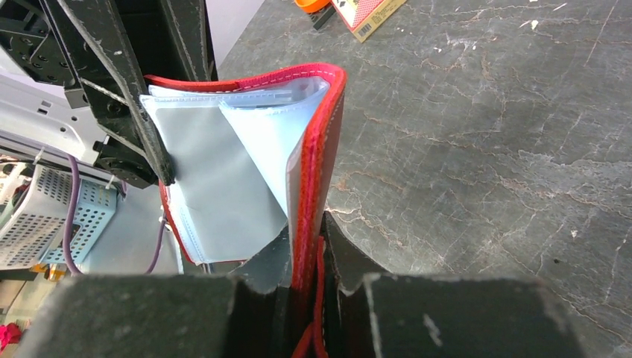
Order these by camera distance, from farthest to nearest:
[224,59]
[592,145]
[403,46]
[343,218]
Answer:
[224,59]
[403,46]
[343,218]
[592,145]

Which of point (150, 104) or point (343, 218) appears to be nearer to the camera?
point (150, 104)

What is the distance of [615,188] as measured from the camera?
176 millimetres

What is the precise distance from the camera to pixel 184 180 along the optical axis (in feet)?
0.42

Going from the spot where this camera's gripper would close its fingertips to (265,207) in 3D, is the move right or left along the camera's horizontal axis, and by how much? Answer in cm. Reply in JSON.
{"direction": "left", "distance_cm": 1.9}

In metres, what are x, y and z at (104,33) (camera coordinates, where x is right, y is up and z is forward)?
(-0.081, 0.057, 0.124)

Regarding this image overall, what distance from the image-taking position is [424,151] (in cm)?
26.4

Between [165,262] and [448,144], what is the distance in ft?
1.45

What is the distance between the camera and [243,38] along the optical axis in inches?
24.48

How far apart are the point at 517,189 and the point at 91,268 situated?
0.87 m

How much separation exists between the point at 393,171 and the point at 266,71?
31.5cm

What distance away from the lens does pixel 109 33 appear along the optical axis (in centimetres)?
12.4

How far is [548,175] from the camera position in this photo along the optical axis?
19.9cm

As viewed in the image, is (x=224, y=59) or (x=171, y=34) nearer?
(x=171, y=34)

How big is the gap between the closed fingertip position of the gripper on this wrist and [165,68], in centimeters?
10.1

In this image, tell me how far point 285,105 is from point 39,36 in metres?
0.24

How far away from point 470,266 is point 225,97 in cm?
18.6

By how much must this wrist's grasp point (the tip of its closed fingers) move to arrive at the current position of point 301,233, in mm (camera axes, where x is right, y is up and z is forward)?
(-1, 5, -77)

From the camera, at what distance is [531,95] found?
223 millimetres

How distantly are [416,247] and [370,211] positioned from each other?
5.3cm

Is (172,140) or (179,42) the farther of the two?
(179,42)

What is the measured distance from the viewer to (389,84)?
318 mm

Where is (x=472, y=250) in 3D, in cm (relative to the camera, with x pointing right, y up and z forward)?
(10.5, -4.7, 21.3)

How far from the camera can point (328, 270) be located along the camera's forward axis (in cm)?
8.1

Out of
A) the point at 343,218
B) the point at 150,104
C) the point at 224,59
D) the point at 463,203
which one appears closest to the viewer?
the point at 150,104

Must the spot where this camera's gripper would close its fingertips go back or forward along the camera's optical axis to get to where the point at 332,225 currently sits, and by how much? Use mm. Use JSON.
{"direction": "back", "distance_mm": 27}

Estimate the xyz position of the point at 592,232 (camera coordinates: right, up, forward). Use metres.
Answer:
(0.153, -0.029, 0.175)
